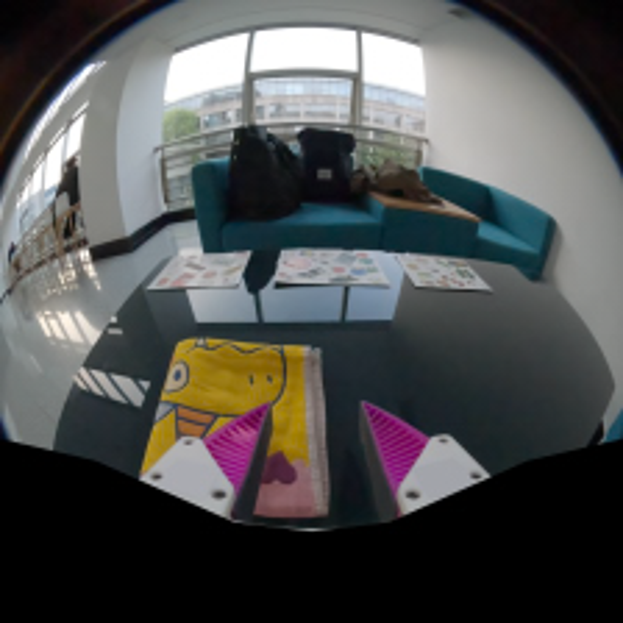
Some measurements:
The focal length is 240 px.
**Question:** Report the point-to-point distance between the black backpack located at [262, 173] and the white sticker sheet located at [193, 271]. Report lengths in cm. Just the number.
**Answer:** 48.2

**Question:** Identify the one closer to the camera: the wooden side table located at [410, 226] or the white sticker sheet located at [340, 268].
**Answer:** white sticker sheet

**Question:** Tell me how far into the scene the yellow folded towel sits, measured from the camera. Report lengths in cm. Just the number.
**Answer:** 21.6

